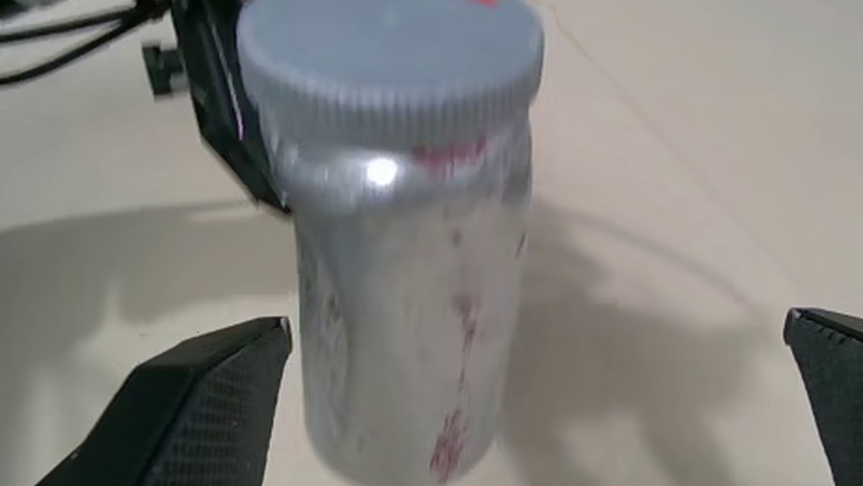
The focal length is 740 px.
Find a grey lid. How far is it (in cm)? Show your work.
Position in the image: (367, 51)
Endpoints: (240, 52), (542, 52)
Size in pixels = 542 - 240 = 302 px
Physical size: about 4.6 cm
Distance = focal length * physical size / size in pixels = 740 * 4.6 / 302 = 11.3 cm
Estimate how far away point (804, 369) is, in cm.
10.2
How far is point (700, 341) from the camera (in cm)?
35.7
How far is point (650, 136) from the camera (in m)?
0.481
